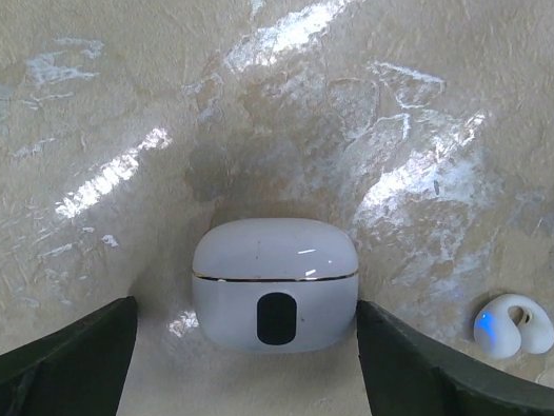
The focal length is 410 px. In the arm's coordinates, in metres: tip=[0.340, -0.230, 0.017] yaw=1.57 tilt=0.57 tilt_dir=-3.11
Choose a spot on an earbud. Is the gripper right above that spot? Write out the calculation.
Earbud: at (498, 337)
Going straight down, the gripper lands at: (245, 305)
Offset right in the picture: about 0.090 m
Offset up in the picture: about -0.008 m
Picture right, in the arm's axes = (cos(yaw), sin(yaw)) = (cos(1.57), sin(1.57)) = (0.001, 1.000)
Picture up, in the arm's axes = (-sin(yaw), cos(yaw)) = (-1.000, 0.001)
Move = offset right * picture right + offset up * picture up = 0.090 * (0.001, 1.000) + (-0.008) * (-1.000, 0.001) = (0.008, 0.090) m
Target = tip + move = (0.340, -0.230) + (0.008, 0.090) = (0.348, -0.140) m
Distance to move = sqrt(0.008^2 + 0.090^2) = 0.090 m
Lined up (within 0.02 m)? 0.090 >= 0.02, so no
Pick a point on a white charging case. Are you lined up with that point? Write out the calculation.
White charging case: at (276, 279)
Going straight down, the gripper lands at: (245, 305)
Offset right in the picture: about 0.011 m
Offset up in the picture: about 0.019 m
Picture right, in the arm's axes = (cos(yaw), sin(yaw)) = (cos(1.57), sin(1.57)) = (0.001, 1.000)
Picture up, in the arm's axes = (-sin(yaw), cos(yaw)) = (-1.000, 0.001)
Move = offset right * picture right + offset up * picture up = 0.011 * (0.001, 1.000) + 0.019 * (-1.000, 0.001) = (-0.019, 0.011) m
Target = tip + move = (0.340, -0.230) + (-0.019, 0.011) = (0.321, -0.219) m
Distance to move = sqrt((-0.019)^2 + 0.011^2) = 0.022 m
Lined up (within 0.02 m)? 0.022 >= 0.02, so no
